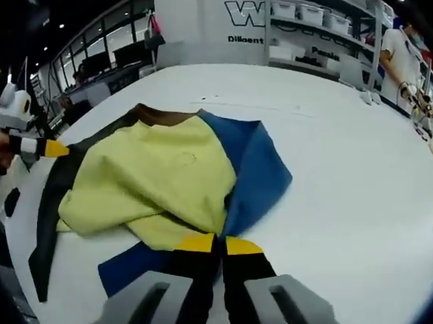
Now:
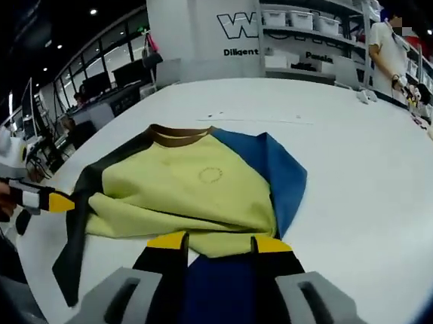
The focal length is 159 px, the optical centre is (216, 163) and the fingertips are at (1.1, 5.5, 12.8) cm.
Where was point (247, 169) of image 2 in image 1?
[221, 157]
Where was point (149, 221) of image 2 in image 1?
[113, 207]
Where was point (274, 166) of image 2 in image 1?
[253, 156]
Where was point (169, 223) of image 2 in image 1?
[131, 209]
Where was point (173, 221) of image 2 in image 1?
[134, 207]
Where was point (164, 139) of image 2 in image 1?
[149, 118]
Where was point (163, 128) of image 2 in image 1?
[151, 109]
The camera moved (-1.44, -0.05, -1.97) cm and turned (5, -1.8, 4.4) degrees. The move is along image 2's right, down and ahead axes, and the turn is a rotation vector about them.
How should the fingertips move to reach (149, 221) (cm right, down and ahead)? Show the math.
Match in image 1: (113, 207)
Lens distortion: too large to triangulate
Depth: about 15.4 cm
Right of the camera: about -7.3 cm
Down from the camera: about 6.4 cm
From the fingertips = (right, down, depth) - fingertips = (-7.3, 6.4, 15.4) - (1.1, 5.5, 12.8) = (-8.4, 0.9, 2.6) cm
Between the fingers? no
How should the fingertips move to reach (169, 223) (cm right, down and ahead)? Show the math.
Match in image 1: (131, 209)
Lens distortion: too large to triangulate
Depth: about 15.2 cm
Right of the camera: about -4.9 cm
Down from the camera: about 6.3 cm
From the fingertips = (right, down, depth) - fingertips = (-4.9, 6.3, 15.2) - (1.1, 5.5, 12.8) = (-6.0, 0.8, 2.4) cm
Between the fingers? no
